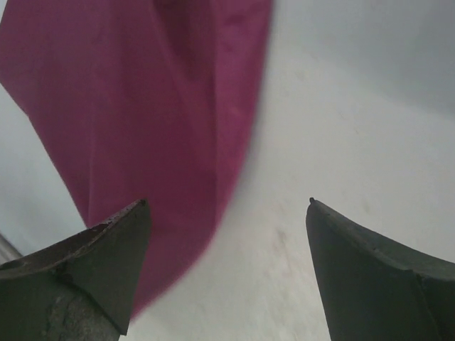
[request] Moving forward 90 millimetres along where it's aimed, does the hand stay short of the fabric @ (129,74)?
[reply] Yes
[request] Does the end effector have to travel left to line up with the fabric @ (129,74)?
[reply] Yes
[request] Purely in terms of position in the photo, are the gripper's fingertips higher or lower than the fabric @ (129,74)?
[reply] Lower
